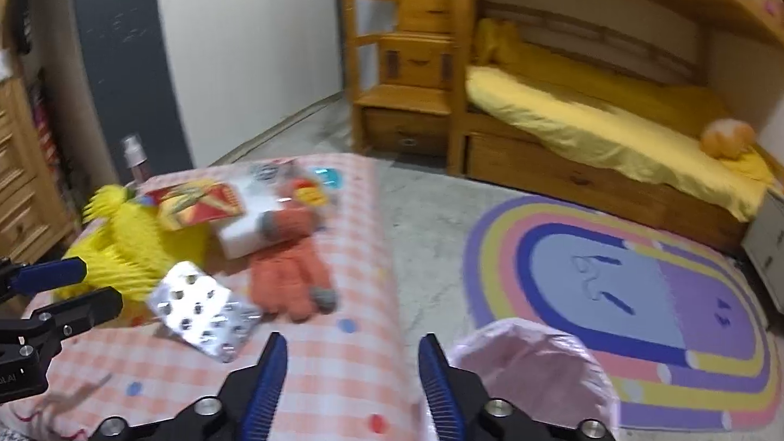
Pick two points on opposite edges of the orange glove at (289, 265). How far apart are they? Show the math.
Actual size ~ 6.6 cm
Endpoints: (250, 275), (319, 258)
Apparent size = sqrt((319 - 250)**2 + (275 - 258)**2) = 71 px
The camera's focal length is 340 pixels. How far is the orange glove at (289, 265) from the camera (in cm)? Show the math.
Distance = focal length * actual size / apparent size = 340 * 6.6 / 71 = 31.6 cm
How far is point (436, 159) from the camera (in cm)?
146.9
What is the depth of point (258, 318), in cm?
26.8
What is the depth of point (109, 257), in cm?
26.3
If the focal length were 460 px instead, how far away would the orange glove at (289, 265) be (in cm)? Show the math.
Distance = focal length * actual size / apparent size = 460 * 6.6 / 71 = 42.8 cm
